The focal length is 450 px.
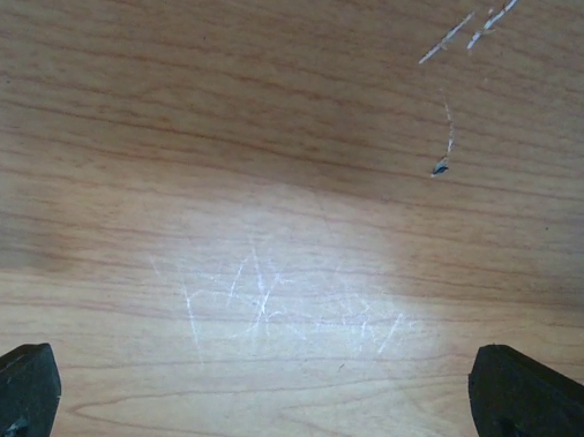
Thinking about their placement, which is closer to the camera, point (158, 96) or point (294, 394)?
point (158, 96)

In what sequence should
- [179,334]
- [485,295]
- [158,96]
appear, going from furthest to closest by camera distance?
[485,295], [179,334], [158,96]

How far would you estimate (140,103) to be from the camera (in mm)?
104

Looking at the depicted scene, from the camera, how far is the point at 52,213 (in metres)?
0.109

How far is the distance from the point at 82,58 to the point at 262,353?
0.313 feet

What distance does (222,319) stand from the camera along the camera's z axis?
0.131 meters

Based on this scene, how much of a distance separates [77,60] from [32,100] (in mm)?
14

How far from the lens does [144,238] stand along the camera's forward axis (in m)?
0.117

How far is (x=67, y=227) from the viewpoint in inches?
4.37

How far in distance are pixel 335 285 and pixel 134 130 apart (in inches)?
2.80

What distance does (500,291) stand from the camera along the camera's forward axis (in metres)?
0.150

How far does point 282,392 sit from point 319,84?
0.095 metres

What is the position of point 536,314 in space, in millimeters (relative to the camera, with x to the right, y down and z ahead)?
(82, 32, 158)

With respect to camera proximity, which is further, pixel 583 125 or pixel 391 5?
pixel 583 125

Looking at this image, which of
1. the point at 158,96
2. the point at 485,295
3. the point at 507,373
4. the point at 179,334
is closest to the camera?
the point at 507,373

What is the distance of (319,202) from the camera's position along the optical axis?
124 millimetres

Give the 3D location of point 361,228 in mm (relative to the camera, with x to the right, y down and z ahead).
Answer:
(20, 3, 130)

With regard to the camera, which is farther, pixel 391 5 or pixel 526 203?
pixel 526 203

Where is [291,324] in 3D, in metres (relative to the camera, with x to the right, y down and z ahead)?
(0.000, 0.032, 0.137)

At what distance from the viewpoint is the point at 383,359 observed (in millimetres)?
150

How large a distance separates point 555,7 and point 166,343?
0.139 metres

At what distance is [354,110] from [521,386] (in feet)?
0.235

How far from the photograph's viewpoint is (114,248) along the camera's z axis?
4.56 inches
